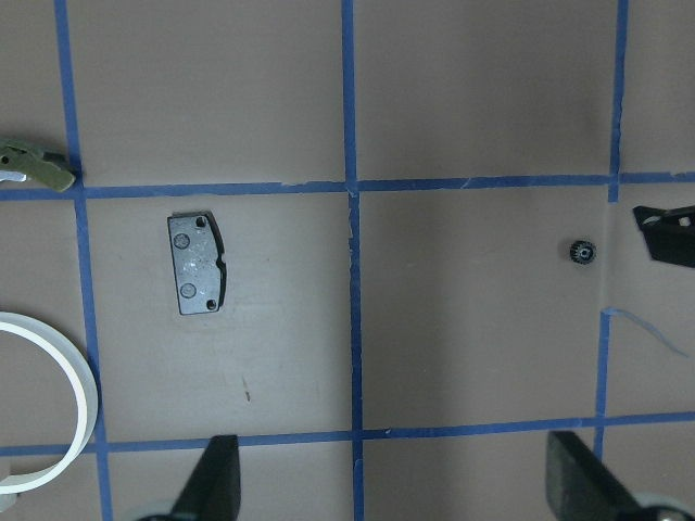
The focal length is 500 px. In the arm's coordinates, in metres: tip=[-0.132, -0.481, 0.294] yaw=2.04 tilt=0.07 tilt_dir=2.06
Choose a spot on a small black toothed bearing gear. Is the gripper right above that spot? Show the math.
Small black toothed bearing gear: at (582, 252)
Going straight down, the gripper lands at: (343, 287)
Gap right in the image ≈ 0.223 m
Gap up in the image ≈ 0.028 m
Image right, in the arm's axes = (cos(yaw), sin(yaw)) = (cos(2.04), sin(2.04)) = (-0.452, 0.892)
Image up, in the arm's axes = (-sin(yaw), cos(yaw)) = (-0.892, -0.452)
Move = gap right × image right + gap up × image up = 0.223 × (-0.452, 0.892) + 0.028 × (-0.892, -0.452) = (-0.126, 0.186) m
New position = tip + move = (-0.132, -0.481) + (-0.126, 0.186) = (-0.258, -0.295) m
Distance to move = √((-0.126)² + 0.186²) = 0.225 m
Lined up (within 0.02 m)? 0.225 ≥ 0.02, so no
